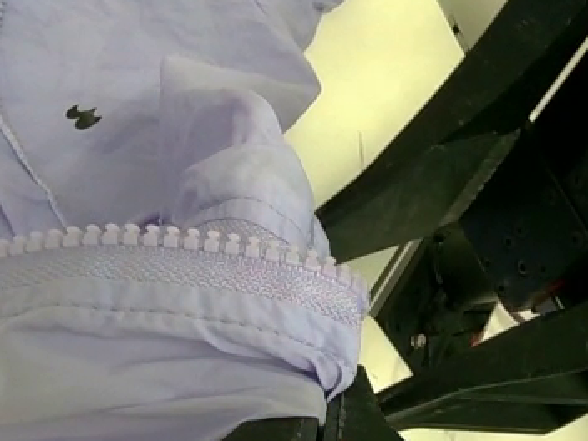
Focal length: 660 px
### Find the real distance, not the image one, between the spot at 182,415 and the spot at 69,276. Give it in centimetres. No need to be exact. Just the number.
3

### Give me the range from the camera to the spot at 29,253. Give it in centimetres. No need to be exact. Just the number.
12

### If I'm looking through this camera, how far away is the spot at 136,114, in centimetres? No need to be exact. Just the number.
37

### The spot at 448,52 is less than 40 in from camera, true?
Yep.

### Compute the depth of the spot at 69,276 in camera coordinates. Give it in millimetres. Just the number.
118

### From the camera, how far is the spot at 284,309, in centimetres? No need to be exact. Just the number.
11

